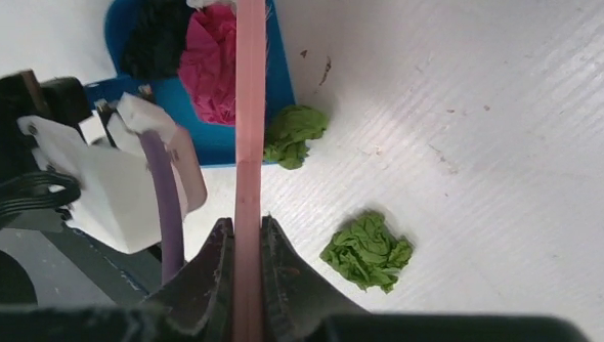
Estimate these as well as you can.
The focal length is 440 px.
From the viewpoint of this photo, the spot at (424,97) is 24 centimeters away.
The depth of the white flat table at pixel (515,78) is 22 centimeters.
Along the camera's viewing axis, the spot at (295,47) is 26 centimeters out.
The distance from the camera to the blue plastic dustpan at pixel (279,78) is 27 centimeters.
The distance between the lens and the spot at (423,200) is 27 centimeters.
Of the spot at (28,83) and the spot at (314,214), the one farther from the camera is the spot at (314,214).
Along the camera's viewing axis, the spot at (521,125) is 23 centimeters out.
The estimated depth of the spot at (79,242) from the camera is 47 centimeters.
